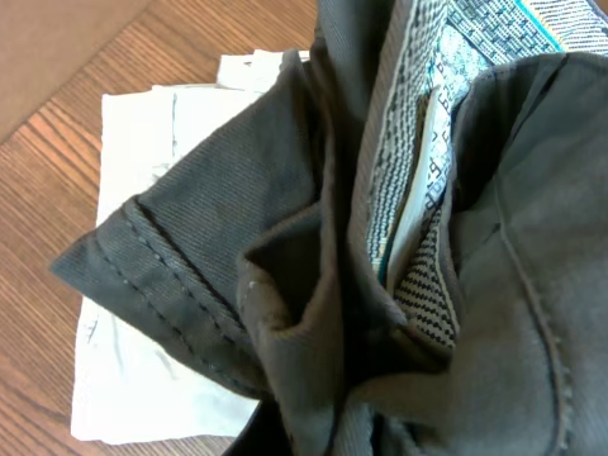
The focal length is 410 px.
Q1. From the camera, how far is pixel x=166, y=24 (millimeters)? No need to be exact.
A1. It's 362 millimeters away.

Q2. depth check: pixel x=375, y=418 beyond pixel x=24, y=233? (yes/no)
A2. no

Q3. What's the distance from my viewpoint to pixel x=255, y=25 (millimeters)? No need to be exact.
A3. Maybe 358 millimeters.

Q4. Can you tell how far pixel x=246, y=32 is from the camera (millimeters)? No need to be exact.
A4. 358 millimeters from the camera.

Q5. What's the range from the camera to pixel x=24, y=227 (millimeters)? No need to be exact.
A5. It's 338 millimeters away.

